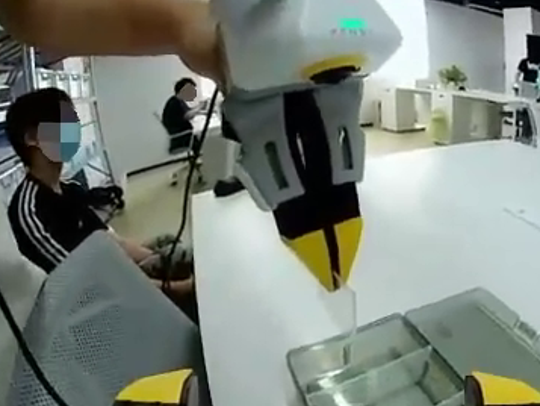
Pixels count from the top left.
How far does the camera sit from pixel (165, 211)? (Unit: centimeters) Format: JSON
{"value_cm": 287.6}
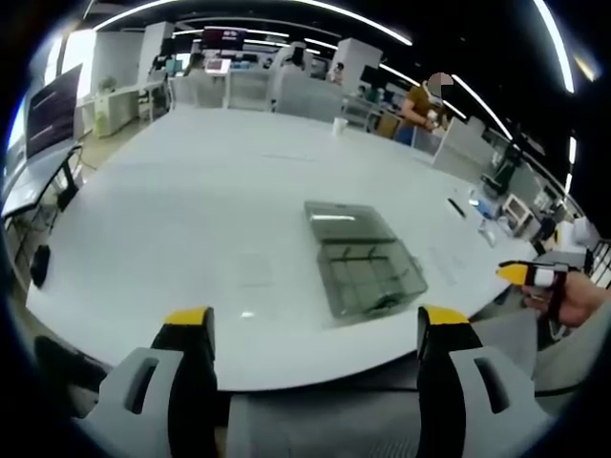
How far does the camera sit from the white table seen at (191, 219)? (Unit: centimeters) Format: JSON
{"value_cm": 32.5}
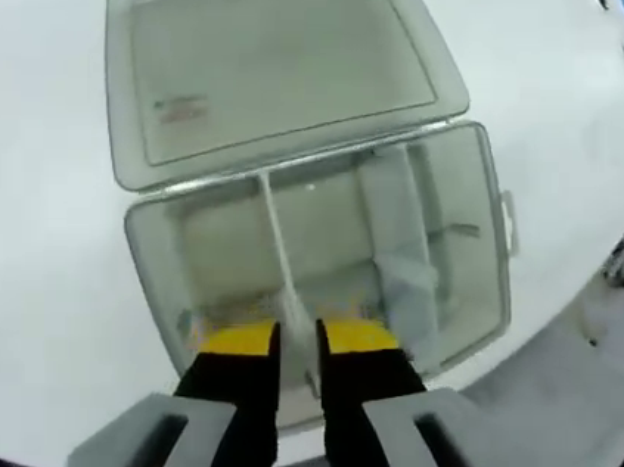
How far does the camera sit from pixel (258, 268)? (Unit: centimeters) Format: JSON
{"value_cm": 15.8}
